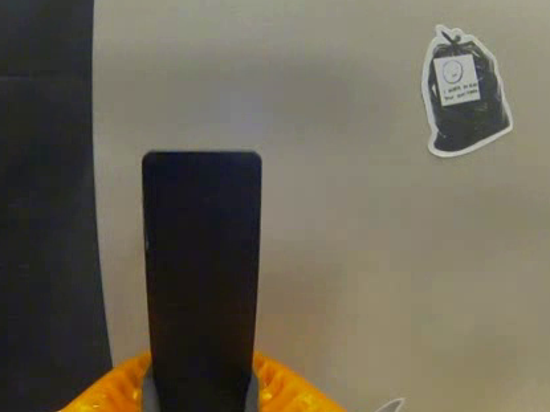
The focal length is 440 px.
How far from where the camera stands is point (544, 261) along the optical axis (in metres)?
0.138

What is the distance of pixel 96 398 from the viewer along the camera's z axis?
10.8 cm

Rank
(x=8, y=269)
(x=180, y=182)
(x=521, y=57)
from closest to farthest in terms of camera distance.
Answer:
(x=180, y=182)
(x=521, y=57)
(x=8, y=269)

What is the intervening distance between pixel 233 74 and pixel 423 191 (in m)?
0.079

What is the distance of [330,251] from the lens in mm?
145

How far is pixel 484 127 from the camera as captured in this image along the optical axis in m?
0.133

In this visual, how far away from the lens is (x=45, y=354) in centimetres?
61.0

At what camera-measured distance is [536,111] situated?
12.9 centimetres

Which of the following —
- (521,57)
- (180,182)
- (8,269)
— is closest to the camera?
(180,182)

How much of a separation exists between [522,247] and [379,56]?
0.094 meters

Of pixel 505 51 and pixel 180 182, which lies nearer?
pixel 180 182

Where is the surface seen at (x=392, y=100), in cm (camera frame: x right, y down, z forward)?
(4.1, -3.9, 13.4)

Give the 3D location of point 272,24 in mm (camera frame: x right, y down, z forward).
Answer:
(1, -69, 132)

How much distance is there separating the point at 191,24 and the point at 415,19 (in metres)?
0.079

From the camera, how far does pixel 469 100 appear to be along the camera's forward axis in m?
0.132

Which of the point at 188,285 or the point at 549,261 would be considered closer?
the point at 188,285

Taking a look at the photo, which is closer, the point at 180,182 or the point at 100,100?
the point at 180,182

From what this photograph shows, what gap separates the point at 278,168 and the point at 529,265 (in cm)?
10.5

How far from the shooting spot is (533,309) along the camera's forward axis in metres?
0.141

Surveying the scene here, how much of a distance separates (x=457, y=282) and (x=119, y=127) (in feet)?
0.452

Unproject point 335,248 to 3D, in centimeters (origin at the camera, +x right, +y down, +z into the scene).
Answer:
(2.1, 1.7, 14.5)

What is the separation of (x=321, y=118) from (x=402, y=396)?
129 millimetres

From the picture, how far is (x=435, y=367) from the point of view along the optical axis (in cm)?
15.0
